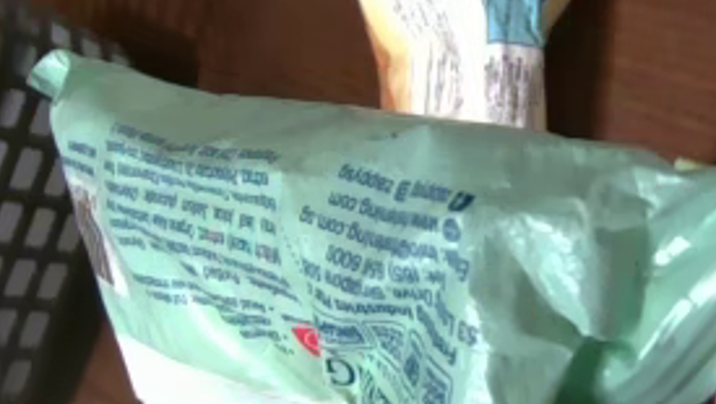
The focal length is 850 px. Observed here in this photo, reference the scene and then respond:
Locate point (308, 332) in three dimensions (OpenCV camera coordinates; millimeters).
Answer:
(-6, 16, 102)

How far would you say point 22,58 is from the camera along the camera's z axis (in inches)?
20.55

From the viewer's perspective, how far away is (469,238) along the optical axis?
0.260ft

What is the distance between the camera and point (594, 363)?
0.268 feet

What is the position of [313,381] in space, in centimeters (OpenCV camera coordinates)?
(-0.5, 2.3, 10.7)

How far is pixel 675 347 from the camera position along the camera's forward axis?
0.260 feet

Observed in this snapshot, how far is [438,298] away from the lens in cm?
8.0

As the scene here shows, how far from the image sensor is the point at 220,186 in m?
0.105

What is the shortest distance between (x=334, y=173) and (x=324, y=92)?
416 millimetres

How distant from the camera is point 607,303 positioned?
3.01 inches

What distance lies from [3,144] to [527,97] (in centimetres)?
33.6

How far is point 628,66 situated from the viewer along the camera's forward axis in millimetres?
356

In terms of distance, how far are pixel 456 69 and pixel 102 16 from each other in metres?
0.471

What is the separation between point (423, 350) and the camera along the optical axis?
0.263ft

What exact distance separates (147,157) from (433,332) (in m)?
0.052

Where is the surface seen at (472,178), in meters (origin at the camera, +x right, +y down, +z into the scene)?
(0.012, -0.002, 0.084)

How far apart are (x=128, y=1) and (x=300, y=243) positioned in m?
0.672
